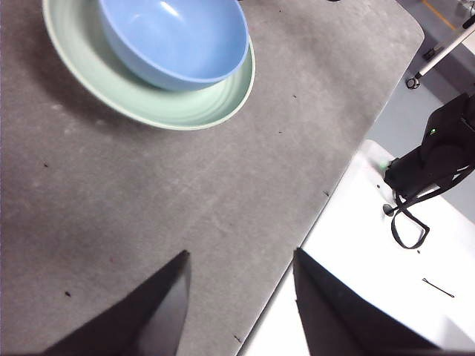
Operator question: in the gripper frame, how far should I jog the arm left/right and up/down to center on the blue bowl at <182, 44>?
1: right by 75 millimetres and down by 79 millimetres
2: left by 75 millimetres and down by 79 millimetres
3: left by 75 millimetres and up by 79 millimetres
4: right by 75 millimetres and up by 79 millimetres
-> 3
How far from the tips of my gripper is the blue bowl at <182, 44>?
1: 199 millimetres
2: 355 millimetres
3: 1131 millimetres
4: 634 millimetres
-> 2
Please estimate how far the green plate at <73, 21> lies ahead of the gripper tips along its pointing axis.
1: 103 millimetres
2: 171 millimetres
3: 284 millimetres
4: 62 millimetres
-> 3
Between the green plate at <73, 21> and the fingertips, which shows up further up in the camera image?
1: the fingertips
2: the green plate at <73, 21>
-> 2
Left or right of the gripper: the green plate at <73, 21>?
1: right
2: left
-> 2
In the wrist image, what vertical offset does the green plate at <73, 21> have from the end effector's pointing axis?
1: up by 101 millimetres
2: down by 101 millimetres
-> 1
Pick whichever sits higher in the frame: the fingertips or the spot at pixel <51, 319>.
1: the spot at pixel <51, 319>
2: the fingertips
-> 2
